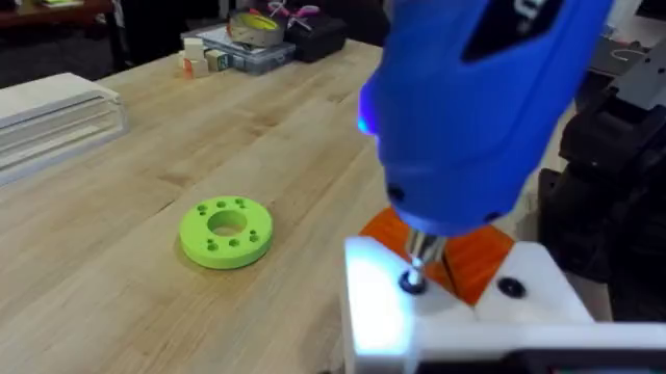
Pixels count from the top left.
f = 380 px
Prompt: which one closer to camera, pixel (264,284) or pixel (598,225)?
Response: pixel (264,284)

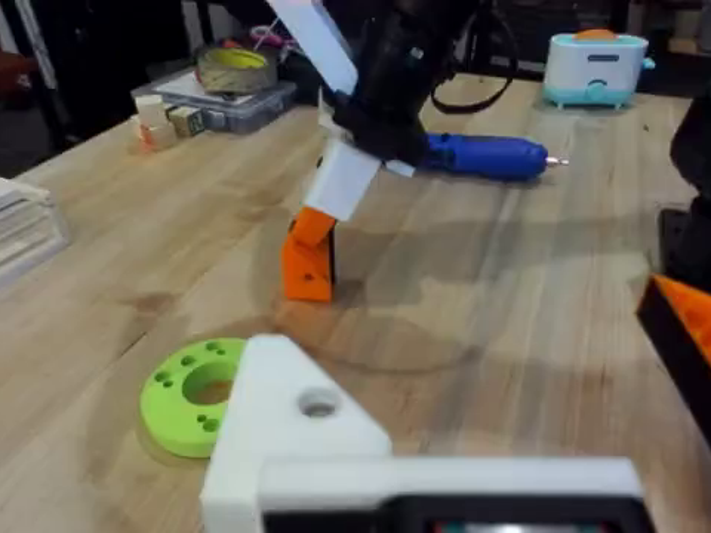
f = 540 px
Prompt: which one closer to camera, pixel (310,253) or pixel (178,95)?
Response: pixel (310,253)

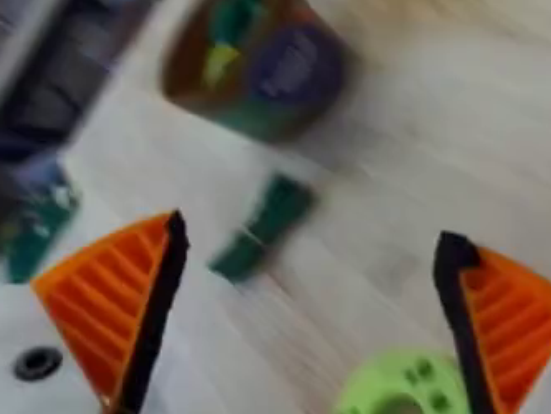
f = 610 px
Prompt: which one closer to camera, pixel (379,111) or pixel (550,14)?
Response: pixel (550,14)

